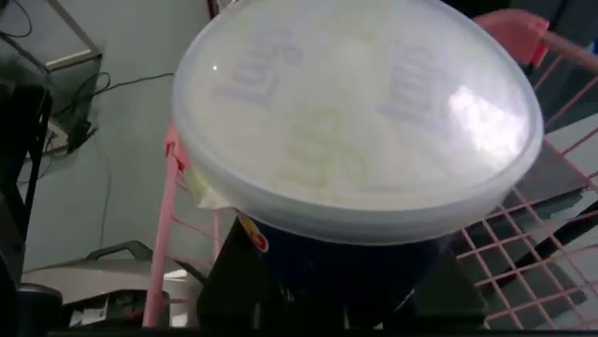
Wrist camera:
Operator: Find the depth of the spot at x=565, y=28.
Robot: 11.3 in
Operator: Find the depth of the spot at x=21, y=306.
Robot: 15.4 in
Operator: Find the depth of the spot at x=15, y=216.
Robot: 15.7 in
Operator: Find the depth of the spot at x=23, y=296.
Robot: 15.6 in
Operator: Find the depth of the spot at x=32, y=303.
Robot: 15.9 in
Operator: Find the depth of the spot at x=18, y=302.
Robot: 15.2 in
